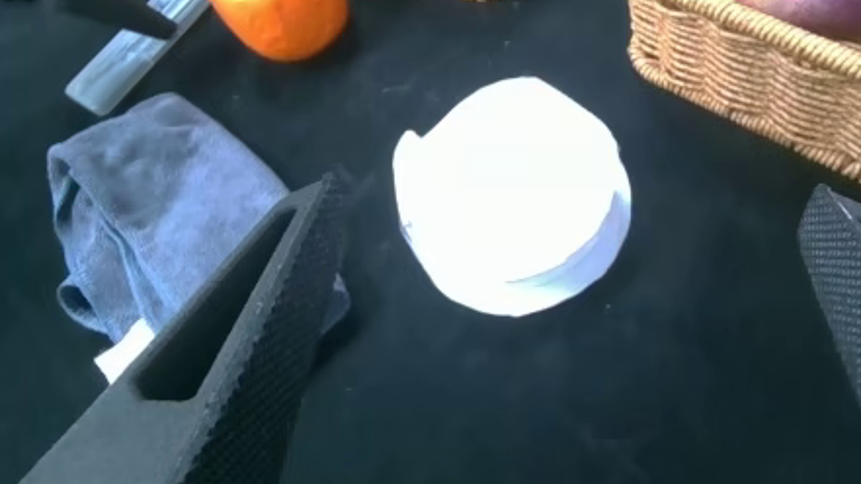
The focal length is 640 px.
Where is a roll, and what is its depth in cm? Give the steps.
Pixel: (514, 196)
Opposite edges: (417, 259), (614, 139)
Size in pixels = √((614 - 417)² + (259 - 139)²) = 231 px
Physical size ≈ 10.0 cm
Distance = focal length · physical size / size in pixels = 640 · 10.0 / 231 = 27.7 cm
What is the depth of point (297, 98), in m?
0.379
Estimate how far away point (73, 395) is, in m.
0.323
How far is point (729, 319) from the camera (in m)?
0.258
